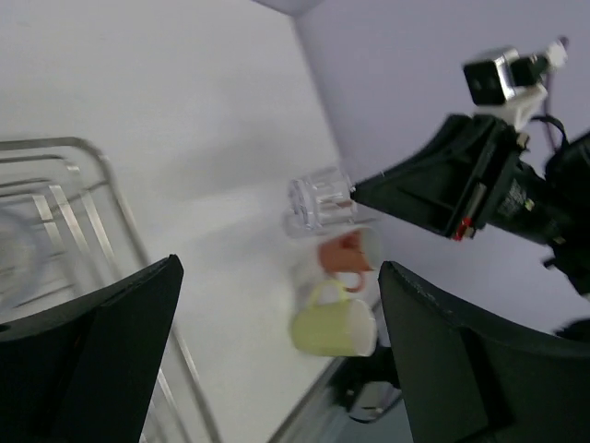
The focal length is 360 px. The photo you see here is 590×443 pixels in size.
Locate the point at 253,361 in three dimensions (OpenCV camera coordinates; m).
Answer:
(-0.056, 0.188, 0.494)

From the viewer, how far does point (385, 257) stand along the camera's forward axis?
3.041 feet

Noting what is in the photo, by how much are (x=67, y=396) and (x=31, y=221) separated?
315 mm

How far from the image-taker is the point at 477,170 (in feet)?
0.895

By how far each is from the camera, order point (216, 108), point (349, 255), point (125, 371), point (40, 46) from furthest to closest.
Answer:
1. point (349, 255)
2. point (216, 108)
3. point (40, 46)
4. point (125, 371)

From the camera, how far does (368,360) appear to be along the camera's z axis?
2.175ft

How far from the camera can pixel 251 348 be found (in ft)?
1.630

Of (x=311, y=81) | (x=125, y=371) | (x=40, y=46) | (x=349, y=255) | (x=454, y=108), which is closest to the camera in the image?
(x=125, y=371)

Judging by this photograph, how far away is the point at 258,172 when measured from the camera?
606 mm

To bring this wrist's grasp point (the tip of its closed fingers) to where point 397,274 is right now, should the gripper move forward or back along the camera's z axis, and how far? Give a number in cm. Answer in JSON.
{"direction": "back", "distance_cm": 2.2}

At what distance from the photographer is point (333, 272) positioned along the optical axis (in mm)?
702

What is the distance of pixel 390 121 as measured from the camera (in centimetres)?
83.4

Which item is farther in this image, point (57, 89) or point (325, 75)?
point (325, 75)

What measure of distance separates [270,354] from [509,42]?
2.355ft

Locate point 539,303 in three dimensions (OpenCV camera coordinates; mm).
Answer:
(534, 172, 774)

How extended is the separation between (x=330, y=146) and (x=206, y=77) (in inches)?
14.35

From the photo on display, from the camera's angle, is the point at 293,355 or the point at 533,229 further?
the point at 293,355

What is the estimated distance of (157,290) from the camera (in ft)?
0.408

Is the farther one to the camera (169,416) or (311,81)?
(311,81)

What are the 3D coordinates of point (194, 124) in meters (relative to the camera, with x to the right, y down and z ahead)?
(-0.142, -0.142, 0.514)

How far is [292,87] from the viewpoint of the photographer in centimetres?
77.1

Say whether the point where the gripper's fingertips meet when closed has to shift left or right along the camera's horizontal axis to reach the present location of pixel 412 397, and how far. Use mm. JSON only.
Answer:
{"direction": "right", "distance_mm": 42}

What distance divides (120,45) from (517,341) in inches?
20.43

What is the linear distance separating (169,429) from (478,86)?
443 millimetres

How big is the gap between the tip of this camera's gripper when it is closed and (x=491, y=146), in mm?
211

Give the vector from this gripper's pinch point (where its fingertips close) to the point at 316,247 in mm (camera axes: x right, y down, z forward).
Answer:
(50, 28, 541)

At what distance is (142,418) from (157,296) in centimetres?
3.8
